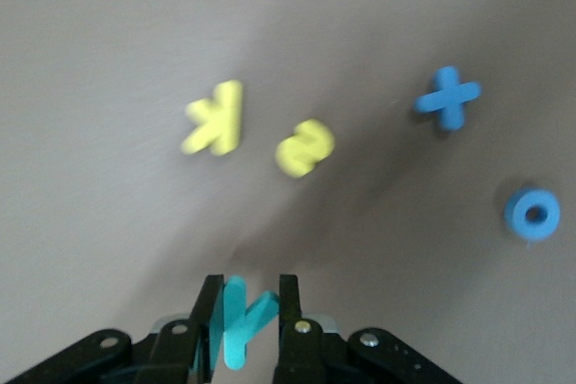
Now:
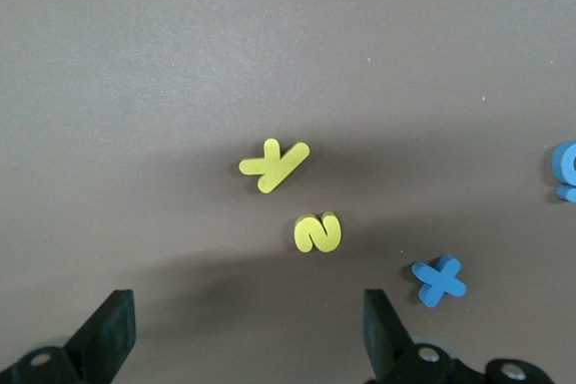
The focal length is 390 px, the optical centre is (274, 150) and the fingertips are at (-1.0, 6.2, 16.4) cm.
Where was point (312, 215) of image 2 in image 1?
[289, 136]
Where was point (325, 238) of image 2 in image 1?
[317, 144]
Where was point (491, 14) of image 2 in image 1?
out of view
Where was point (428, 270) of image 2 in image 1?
[430, 97]
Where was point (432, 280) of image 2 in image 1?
[441, 102]
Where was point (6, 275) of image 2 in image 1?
out of view
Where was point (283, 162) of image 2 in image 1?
[224, 111]
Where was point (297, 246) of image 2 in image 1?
[298, 174]
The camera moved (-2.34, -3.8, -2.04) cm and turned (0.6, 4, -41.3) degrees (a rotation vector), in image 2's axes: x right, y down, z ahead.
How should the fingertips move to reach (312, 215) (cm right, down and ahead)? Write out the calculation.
Same point in image 1: (289, 136)
Lens distortion: small
Corrected for the turn = (289, 136) rotated by (-0.6, -4, 41.3) degrees = (268, 144)
Disparity in y = 144 - 215 = -71 px
Pixels from centre = 144 - 150 = -6 px
Depth = (focal length * move down - pixels from centre * move ahead) / disparity = (390 * (-3.8) - (-6) * (-2.04)) / (-71) = (-1482 - 12.24) / (-71) = -1494.24 / (-71) = 21.0 cm
Right of the camera = (x - centre x) * depth / focal length = (312 - 274) * 21.0 / 390 = 2.0 cm
Down from the camera = (y - centre y) * depth / focal length = (215 - 150) * 21.0 / 390 = 3.5 cm
Offset = (right, down, depth) - fingertips = (2.0, 3.5, 21.0) - (-1.0, 6.2, 16.4) = (3.0, -2.7, 4.6) cm
Between the fingers? no
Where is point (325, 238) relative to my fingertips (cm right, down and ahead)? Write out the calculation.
Same point in image 1: (317, 144)
Lens distortion: small
Corrected for the turn = (317, 144) rotated by (-0.6, -4, 41.3) degrees = (284, 168)
Disparity in y = 168 - 238 = -70 px
Pixels from centre = 168 - 150 = 18 px
Depth = (focal length * move down - pixels from centre * move ahead) / disparity = (390 * (-3.8) - 18 * (-2.04)) / (-70) = (-1482 - (-36.72)) / (-70) = -1445.28 / (-70) = 20.6 cm
Right of the camera = (x - centre x) * depth / focal length = (325 - 274) * 20.6 / 390 = 2.7 cm
Down from the camera = (y - centre y) * depth / focal length = (238 - 150) * 20.6 / 390 = 4.6 cm
Offset = (right, down, depth) - fingertips = (2.7, 4.6, 20.6) - (-1.0, 6.2, 16.4) = (3.7, -1.6, 4.2) cm
Between the fingers? no
